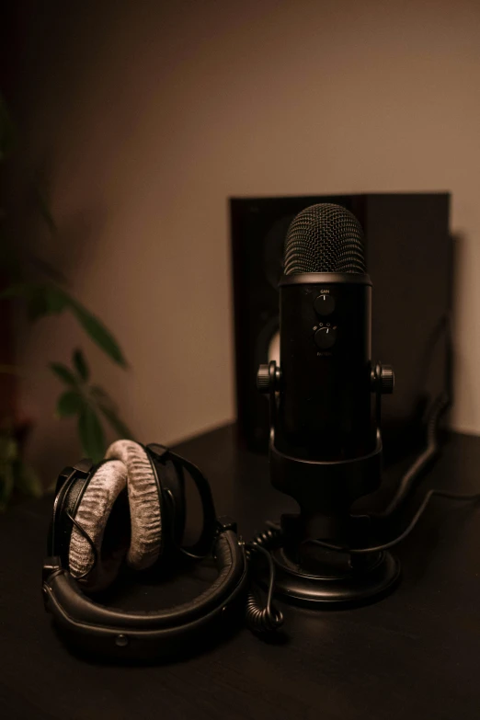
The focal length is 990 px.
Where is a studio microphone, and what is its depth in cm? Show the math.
Location: (325, 339)
Endpoints: (325, 203), (325, 461)
Size in pixels = 461 - 203 = 258 px
True size ≈ 18.9 cm
Distance = focal length × true size / size in pixels = 990 × 18.9 / 258 = 72.5 cm
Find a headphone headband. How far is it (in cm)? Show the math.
Location: (138, 623)
Endpoints: (46, 605), (237, 541)
Size in pixels = √((237 - 46)² + (605 - 541)²) = 201 px
True size ≈ 13.7 cm
Distance = focal length × true size / size in pixels = 990 × 13.7 / 201 = 67.5 cm
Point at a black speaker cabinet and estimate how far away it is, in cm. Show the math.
Location: (394, 301)
Endpoints: (234, 275), (445, 321)
Size in pixels = √((445 - 234)² + (321 - 275)²) = 216 px
True size ≈ 23.0 cm
Distance = focal length × true size / size in pixels = 990 × 23.0 / 216 = 105.4 cm
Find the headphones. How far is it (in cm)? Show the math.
Location: (138, 541)
Endpoints: (129, 657), (136, 443)
Size in pixels = √((136 - 129)² + (657 - 443)²) = 214 px
True size ≈ 15.2 cm
Distance = focal length × true size / size in pixels = 990 × 15.2 / 214 = 70.3 cm
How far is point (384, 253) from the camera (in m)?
0.970
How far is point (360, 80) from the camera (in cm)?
117.2
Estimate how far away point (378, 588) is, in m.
0.727
